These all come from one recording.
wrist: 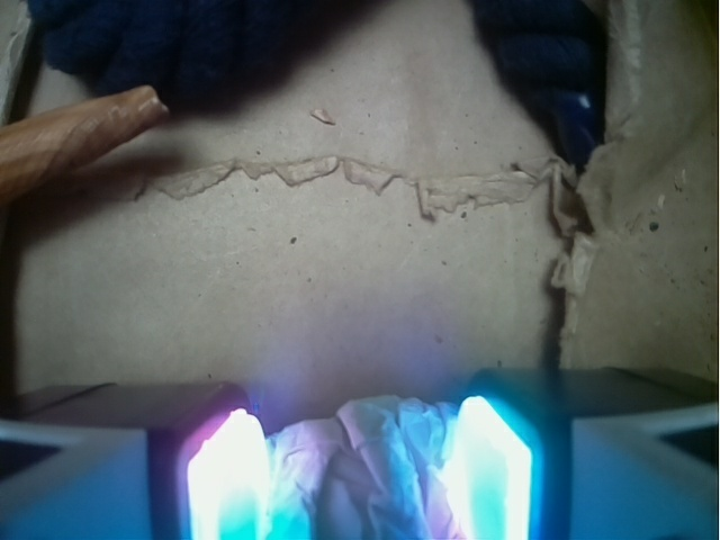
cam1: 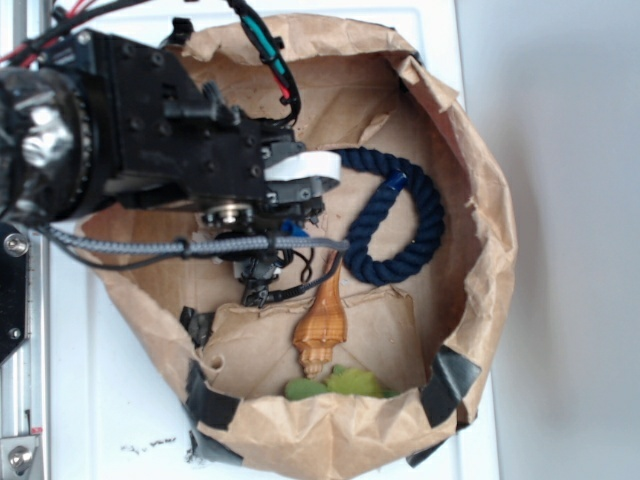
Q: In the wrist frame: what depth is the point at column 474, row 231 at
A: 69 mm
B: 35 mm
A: A
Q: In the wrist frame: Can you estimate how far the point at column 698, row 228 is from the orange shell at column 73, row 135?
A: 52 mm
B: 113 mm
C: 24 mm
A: B
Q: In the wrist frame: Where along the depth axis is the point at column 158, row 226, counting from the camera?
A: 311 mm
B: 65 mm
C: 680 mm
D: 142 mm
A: B
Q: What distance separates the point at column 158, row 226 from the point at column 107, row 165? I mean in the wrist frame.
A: 15 mm.
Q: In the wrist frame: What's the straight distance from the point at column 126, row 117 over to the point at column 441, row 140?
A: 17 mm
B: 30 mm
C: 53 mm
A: C
